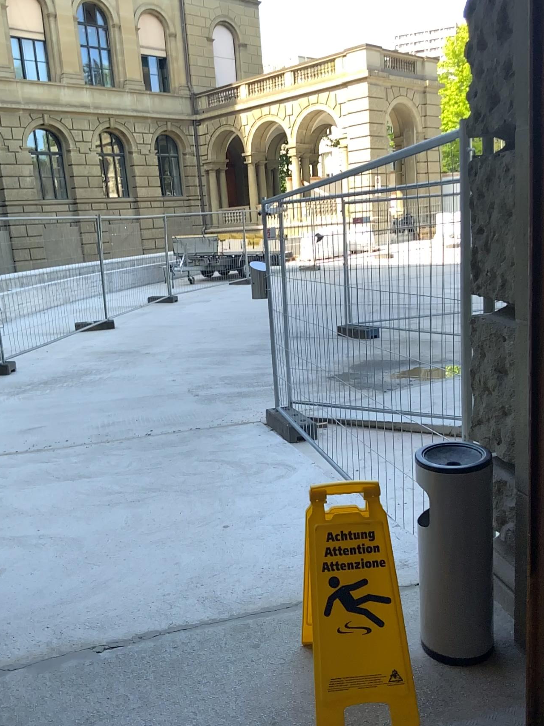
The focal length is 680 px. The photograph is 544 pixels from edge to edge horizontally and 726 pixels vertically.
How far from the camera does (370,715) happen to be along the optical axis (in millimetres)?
1839

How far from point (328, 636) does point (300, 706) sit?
0.80 ft

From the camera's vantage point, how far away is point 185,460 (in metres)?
4.75

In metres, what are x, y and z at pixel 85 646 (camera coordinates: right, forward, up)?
(-0.62, 2.27, -0.95)

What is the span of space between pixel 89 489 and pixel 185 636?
212 centimetres

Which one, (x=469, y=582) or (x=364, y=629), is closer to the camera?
(x=364, y=629)

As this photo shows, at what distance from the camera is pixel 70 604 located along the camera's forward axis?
2.58 meters

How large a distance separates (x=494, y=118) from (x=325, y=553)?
1.29 m

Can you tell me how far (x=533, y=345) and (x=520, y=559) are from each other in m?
0.52

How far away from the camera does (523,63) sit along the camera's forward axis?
1406 millimetres

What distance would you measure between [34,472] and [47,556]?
174 cm

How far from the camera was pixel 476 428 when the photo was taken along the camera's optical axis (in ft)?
8.10

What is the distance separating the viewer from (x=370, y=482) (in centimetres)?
192

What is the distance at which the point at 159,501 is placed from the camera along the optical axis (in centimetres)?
381

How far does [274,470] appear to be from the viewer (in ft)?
14.0

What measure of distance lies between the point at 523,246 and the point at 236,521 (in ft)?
7.42

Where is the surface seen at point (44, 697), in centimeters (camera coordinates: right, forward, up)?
(-68, 201, -99)

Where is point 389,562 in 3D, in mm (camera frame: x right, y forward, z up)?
(325, 1883, -553)

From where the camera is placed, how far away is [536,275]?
4.61 ft
